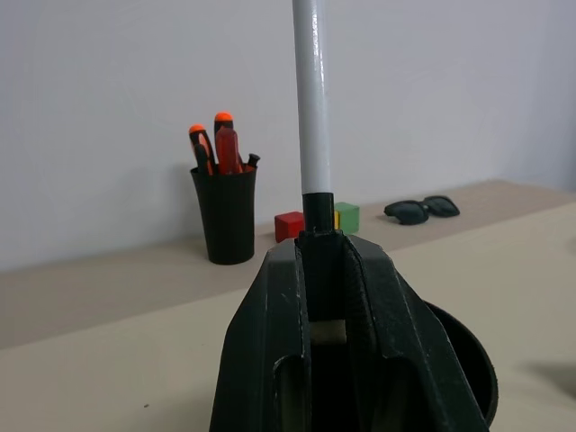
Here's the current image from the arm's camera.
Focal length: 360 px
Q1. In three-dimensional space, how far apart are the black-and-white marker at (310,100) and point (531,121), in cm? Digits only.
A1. 102.1

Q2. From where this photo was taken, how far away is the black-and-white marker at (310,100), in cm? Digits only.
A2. 9.4

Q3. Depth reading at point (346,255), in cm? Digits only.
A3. 8.8

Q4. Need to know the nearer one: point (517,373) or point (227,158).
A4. point (517,373)

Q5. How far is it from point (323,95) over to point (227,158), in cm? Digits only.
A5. 34.9

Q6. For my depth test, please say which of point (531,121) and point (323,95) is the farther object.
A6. point (531,121)

